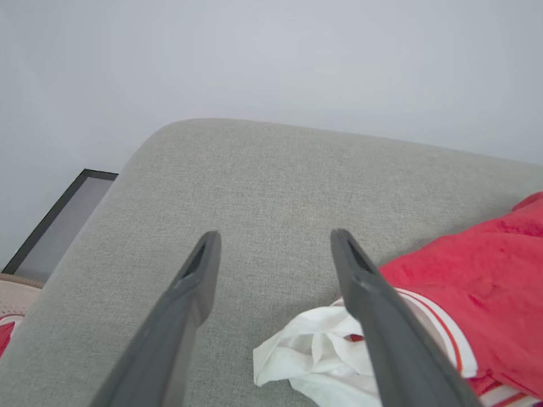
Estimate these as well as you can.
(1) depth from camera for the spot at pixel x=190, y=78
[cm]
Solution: around 51.3 centimeters
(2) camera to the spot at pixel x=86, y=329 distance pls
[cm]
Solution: around 23.0 centimeters
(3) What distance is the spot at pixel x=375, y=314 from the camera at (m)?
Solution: around 0.068 meters
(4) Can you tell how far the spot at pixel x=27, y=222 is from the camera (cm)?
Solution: around 62.2 centimeters
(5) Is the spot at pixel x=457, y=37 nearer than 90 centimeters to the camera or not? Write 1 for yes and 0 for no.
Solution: 1
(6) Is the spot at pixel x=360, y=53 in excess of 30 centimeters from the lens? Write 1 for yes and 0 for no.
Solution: 1
